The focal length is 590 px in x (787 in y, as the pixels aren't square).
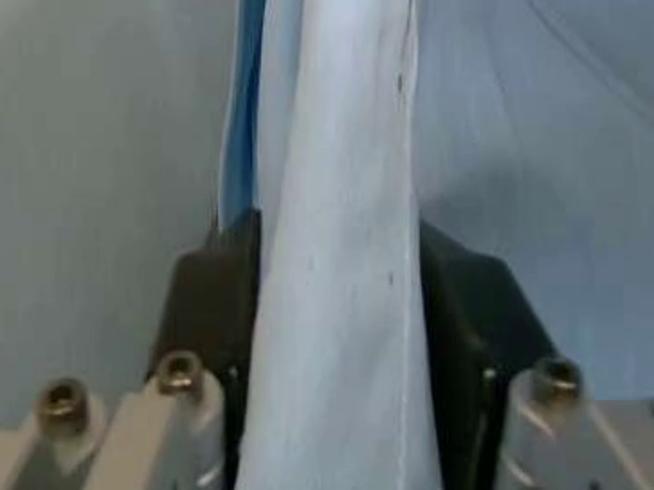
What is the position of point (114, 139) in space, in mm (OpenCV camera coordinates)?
(-231, -86, 615)

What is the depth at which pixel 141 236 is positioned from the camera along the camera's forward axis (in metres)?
0.659

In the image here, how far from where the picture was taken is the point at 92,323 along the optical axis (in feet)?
1.886

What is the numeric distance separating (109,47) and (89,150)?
0.316 feet

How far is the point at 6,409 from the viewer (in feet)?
1.526

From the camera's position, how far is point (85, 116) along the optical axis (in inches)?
22.53

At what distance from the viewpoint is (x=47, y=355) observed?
512 millimetres

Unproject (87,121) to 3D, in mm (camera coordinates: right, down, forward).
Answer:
(-245, -94, 575)

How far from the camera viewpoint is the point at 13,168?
48.3 cm

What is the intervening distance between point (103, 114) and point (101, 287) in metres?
0.138

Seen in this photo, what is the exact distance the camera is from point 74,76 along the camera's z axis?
56.1 centimetres

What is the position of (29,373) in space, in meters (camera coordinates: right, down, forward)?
(-0.263, 0.085, 0.491)

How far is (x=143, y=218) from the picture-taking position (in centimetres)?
66.4

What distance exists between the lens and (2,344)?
18.28 inches
